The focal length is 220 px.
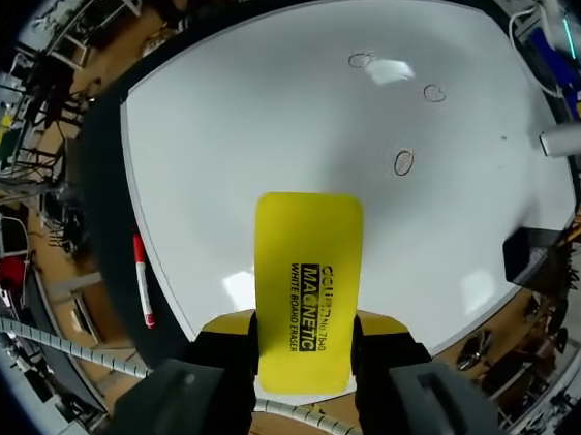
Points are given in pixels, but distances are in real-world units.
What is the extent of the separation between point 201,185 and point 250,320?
20.3 cm

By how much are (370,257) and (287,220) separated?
0.170 meters

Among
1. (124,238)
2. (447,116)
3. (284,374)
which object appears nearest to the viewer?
(284,374)

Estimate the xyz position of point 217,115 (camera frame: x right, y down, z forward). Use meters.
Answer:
(-0.094, -0.129, 0.244)

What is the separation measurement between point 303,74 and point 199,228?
0.230m

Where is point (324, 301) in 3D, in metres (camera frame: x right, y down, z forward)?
(0.014, 0.035, 0.086)

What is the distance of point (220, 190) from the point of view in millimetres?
244

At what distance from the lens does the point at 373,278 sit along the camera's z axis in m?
0.228

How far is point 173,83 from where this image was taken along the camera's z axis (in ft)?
0.826

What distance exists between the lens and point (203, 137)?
0.246 meters

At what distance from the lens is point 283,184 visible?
0.775 ft

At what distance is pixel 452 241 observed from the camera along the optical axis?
0.708ft

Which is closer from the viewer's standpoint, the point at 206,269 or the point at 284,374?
the point at 284,374

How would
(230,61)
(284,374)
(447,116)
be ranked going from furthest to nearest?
1. (230,61)
2. (447,116)
3. (284,374)

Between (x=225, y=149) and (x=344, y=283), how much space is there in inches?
8.46

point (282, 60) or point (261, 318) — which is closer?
point (261, 318)

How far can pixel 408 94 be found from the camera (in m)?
0.217

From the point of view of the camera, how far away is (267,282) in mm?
88

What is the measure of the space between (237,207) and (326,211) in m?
0.169

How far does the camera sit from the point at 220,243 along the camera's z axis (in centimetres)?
24.5

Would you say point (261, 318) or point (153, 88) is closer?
point (261, 318)

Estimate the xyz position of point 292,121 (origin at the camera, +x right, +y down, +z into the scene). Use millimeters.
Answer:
(1, -111, 234)

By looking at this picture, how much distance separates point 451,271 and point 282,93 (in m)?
0.308
